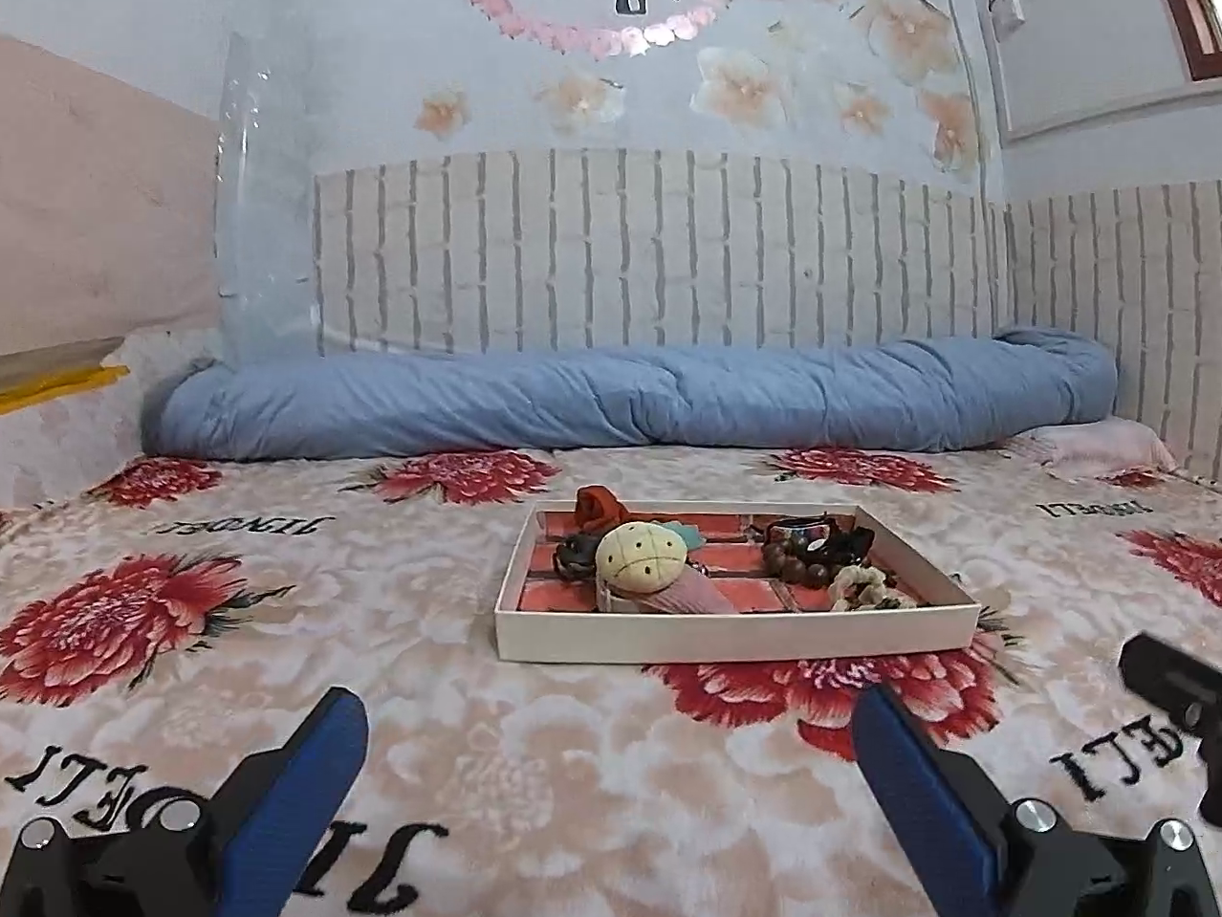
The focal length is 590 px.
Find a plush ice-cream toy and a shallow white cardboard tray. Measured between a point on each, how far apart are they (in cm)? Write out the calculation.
Plush ice-cream toy: at (641, 558), depth ≈ 37.3 cm
Shallow white cardboard tray: at (949, 619), depth ≈ 35.1 cm
Gap in the image plane ≈ 21.6 cm
Depth gap = 37.3 - 35.1 = 2.2 cm
Distance = √(gap in the image plane² + depth gap²) = √(21.6² + 2.2²) = 21.7 cm
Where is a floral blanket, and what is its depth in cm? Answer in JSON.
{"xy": [614, 912], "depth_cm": 19.0}
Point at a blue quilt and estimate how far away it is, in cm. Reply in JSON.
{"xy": [949, 394], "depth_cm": 93.5}
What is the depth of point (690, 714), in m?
0.314
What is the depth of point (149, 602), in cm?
39.6
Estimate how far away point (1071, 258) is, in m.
1.016
